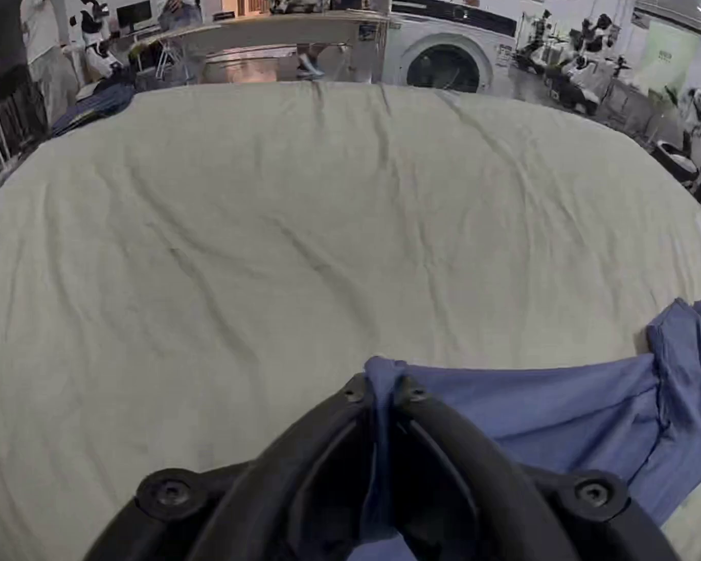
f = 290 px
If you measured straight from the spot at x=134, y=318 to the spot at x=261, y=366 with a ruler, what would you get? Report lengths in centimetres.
About 12.9 centimetres.
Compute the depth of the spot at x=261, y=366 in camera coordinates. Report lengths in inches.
It's about 8.1 inches away.
